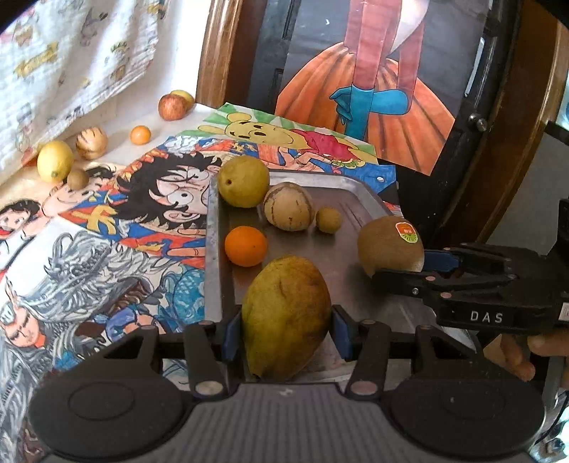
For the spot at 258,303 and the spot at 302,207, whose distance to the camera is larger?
Of the spot at 258,303 and the spot at 302,207, the more distant from the viewpoint is the spot at 302,207.
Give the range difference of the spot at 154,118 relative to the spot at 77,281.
The spot at 154,118 is farther from the camera than the spot at 77,281 by 0.31 m.
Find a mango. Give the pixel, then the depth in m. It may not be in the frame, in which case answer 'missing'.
286,317, 0.12 m
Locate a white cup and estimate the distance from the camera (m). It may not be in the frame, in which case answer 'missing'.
missing
